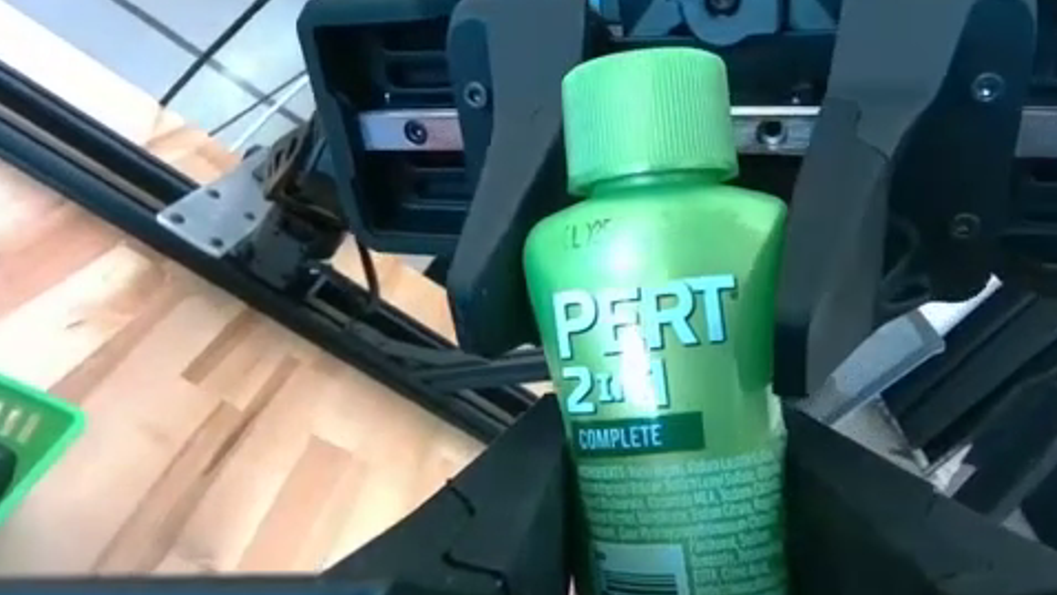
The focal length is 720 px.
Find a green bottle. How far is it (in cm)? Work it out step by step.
Position in the image: (653, 262)
Endpoints: (554, 379), (771, 369)
Size in pixels = sqrt((771 - 554)**2 + (379 - 369)**2) = 217 px
Real size ~ 2.7 cm
Depth = focal length * real size / size in pixels = 720 * 2.7 / 217 = 9.0 cm
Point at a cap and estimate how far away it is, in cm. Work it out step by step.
Position in the image: (644, 96)
Endpoints: (564, 127), (727, 109)
Size in pixels = sqrt((727 - 564)**2 + (127 - 109)**2) = 164 px
Real size ~ 2.1 cm
Depth = focal length * real size / size in pixels = 720 * 2.1 / 164 = 9.2 cm
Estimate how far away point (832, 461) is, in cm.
8.2
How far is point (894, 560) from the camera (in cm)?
6.4
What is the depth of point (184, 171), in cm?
57.4
